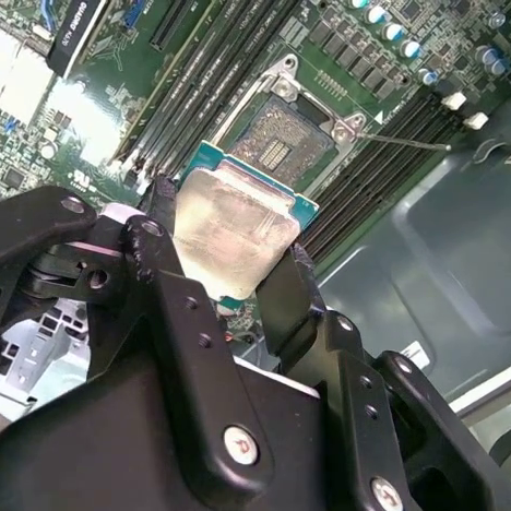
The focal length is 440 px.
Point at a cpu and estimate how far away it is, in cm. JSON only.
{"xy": [236, 220], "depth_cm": 14.2}
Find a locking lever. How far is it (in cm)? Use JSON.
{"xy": [402, 139], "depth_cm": 26.8}
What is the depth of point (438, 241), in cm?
25.2
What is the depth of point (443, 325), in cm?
21.9
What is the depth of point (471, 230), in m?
0.24
